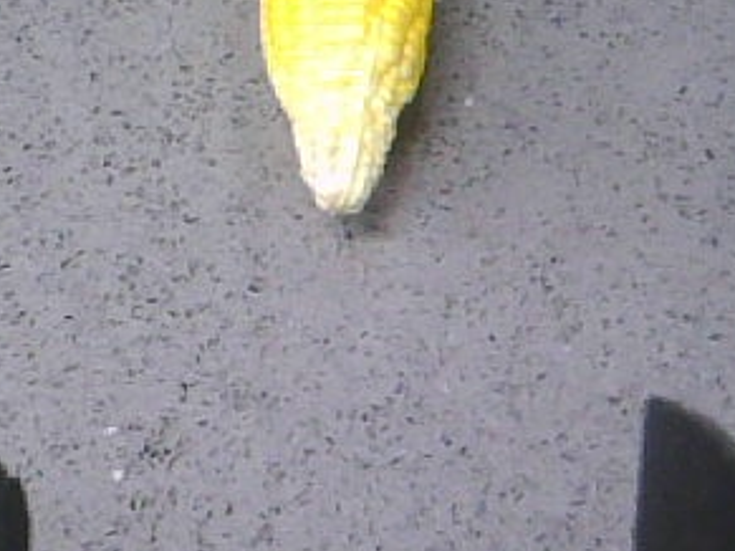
Checking the point at (61, 11) against the point at (372, 157), the farther from the camera turns out to be the point at (61, 11).
Taking depth into account, the point at (61, 11) and the point at (347, 461) are 15.3 cm apart.
From the lens, the point at (347, 461) is about 28.1 cm away.
As far as I can tell, the point at (208, 304) is 29.9 cm from the camera.
Seen from the camera, the point at (529, 489) lies at a depth of 27.9 cm.
The point at (208, 304) lies at a distance from the point at (49, 355) of about 3.9 cm.
